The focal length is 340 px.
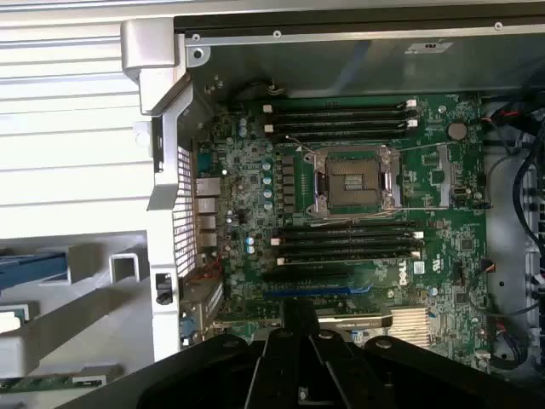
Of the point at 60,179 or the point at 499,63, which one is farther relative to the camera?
the point at 60,179

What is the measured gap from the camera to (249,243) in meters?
0.35

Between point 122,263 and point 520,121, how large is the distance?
0.45m

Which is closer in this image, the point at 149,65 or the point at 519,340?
the point at 149,65

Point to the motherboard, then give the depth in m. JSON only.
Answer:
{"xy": [358, 255], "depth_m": 0.353}

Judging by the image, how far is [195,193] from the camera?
1.074ft

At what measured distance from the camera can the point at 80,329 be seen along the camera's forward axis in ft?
1.05

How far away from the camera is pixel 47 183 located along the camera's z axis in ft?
1.23

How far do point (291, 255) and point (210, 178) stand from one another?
11.3cm

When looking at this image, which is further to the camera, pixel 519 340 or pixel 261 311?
pixel 519 340

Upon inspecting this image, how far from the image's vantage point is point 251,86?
31.1 cm

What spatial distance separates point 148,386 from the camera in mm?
80

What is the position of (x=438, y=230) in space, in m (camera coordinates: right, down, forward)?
(0.180, 0.024, 0.360)

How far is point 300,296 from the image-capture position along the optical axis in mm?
359

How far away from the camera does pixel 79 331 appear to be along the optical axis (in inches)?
12.58

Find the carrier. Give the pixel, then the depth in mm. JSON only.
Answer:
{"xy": [34, 267], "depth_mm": 297}

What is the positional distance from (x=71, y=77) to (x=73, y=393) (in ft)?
1.15

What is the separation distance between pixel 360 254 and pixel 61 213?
1.095 ft

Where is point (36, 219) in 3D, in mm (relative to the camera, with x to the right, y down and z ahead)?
(-266, 12, 374)
